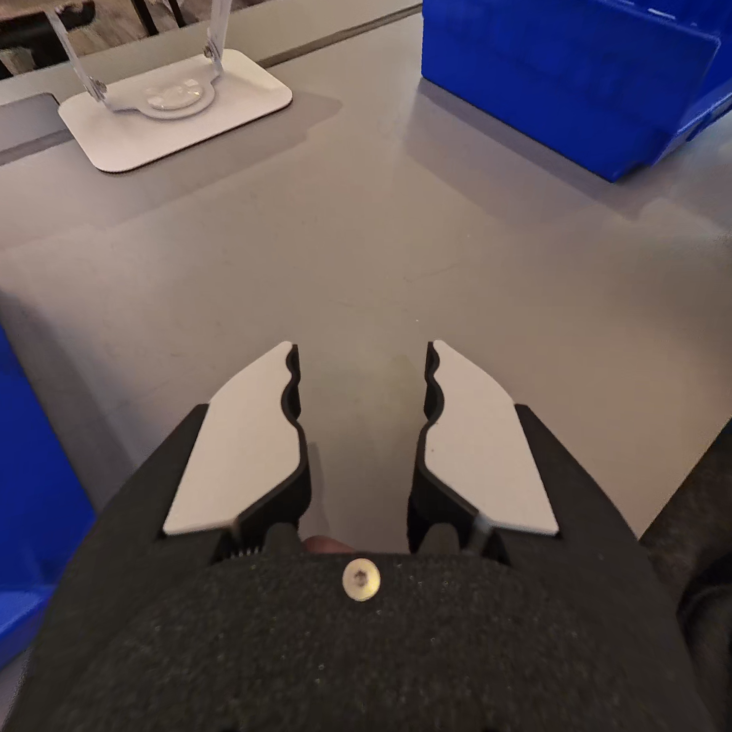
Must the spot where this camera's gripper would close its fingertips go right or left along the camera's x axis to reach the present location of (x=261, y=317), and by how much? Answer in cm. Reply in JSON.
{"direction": "left", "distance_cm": 7.7}

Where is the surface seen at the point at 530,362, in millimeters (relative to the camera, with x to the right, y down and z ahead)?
(114, -2, 212)

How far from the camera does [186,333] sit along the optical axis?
0.733ft

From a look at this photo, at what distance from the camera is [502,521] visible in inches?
2.40

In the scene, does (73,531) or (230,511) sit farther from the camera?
(73,531)

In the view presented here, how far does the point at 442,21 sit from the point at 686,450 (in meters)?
0.44

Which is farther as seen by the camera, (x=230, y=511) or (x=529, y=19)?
(x=529, y=19)

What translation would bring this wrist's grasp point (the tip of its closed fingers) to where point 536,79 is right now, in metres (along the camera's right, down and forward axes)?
(0.159, -0.256, 0.141)

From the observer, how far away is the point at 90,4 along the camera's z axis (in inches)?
44.72

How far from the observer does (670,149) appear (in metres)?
0.26

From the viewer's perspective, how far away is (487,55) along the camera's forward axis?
1.000 feet

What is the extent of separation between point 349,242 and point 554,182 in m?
0.21

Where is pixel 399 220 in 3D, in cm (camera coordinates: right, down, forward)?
(3.0, -12.9, 27.2)

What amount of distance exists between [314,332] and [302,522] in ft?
0.40

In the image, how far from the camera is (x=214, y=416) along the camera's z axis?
86 mm

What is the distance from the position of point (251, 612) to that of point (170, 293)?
254 mm

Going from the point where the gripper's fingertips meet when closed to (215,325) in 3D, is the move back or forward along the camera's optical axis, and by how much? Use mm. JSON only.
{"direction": "forward", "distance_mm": 83}

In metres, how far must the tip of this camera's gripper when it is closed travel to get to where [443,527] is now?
0.10

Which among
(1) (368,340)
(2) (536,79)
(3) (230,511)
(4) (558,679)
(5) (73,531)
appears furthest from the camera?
(2) (536,79)

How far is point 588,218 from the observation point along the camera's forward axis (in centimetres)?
27.2

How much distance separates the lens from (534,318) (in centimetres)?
22.8

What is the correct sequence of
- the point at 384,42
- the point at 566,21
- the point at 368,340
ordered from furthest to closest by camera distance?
the point at 384,42
the point at 566,21
the point at 368,340

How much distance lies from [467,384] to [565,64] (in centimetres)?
33.8

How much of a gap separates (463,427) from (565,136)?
14.16 inches

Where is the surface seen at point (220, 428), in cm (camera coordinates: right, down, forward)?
(-3.9, 1.7, 8.2)

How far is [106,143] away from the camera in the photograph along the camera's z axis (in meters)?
0.32

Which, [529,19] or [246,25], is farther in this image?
[246,25]
